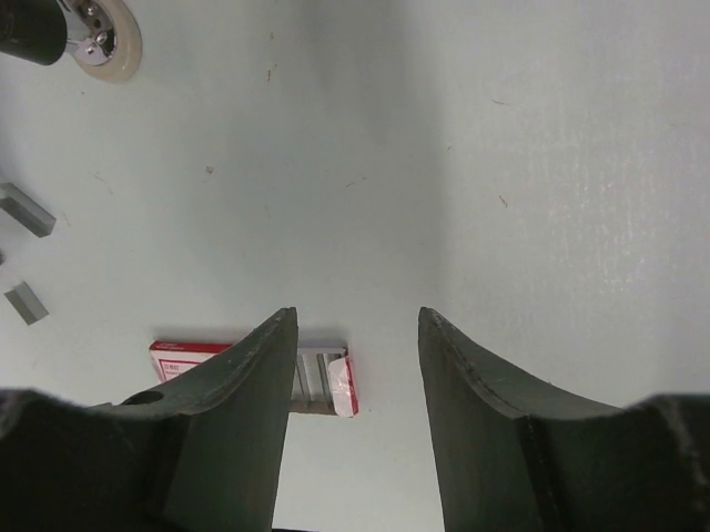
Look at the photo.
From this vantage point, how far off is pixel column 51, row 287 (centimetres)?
Looks like 28.0 cm.

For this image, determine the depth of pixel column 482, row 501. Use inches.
The camera is 2.9 in from pixel column 482, row 501.

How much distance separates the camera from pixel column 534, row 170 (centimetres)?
Pixel column 534, row 170 sits about 18.2 cm away.

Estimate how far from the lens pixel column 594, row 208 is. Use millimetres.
The camera is 181 mm from pixel column 594, row 208.

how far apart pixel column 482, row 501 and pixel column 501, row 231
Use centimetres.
That's roughly 13.9 cm.

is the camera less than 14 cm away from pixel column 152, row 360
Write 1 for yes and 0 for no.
0

